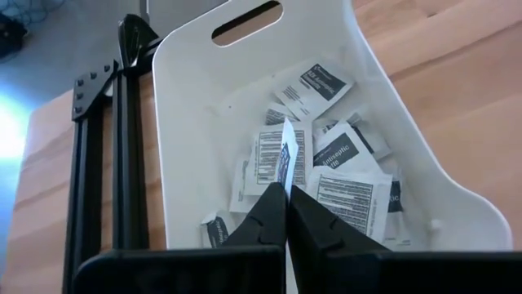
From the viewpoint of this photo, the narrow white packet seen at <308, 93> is 21.6 cm away.
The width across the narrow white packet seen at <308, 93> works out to 5.2 cm.
